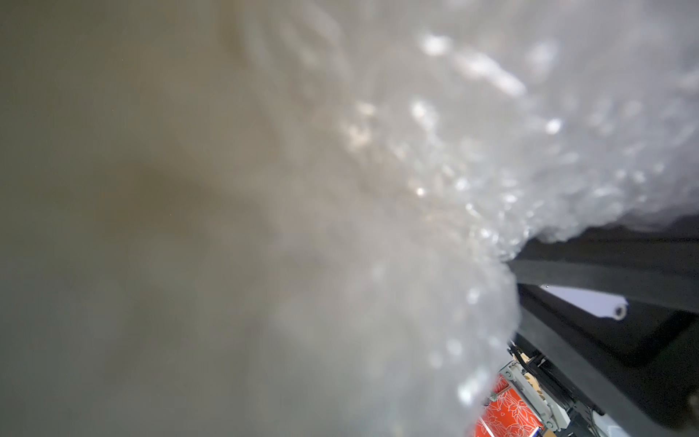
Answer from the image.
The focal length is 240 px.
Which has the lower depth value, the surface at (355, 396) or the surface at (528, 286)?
The surface at (355, 396), I think.
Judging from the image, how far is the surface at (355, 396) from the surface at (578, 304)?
approx 8.3 centimetres
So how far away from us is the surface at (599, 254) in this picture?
Roughly 7.2 centimetres.
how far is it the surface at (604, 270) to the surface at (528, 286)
roughly 2.4 centimetres
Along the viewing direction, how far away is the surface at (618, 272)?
Approximately 6.7 centimetres.
